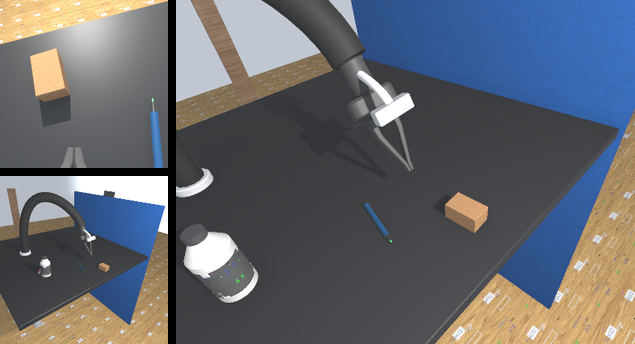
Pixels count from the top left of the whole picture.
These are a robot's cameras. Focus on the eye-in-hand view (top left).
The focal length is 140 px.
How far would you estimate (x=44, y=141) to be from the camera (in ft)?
0.656

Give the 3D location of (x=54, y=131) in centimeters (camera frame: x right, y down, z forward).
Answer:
(-4.3, 7.0, 20.3)

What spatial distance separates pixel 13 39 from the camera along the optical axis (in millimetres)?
1462

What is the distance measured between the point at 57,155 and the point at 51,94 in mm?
86

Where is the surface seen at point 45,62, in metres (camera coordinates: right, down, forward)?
(-0.057, -0.031, 0.204)

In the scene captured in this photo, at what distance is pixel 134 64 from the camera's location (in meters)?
0.225

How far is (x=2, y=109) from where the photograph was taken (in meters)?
0.223

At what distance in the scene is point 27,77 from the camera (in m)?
0.238

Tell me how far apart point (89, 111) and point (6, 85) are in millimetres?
150

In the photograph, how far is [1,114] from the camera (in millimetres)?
221

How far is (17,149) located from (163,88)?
22.7cm

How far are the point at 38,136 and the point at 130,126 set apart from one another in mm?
133

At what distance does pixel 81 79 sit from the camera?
22.6cm

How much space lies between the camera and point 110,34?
0.813ft
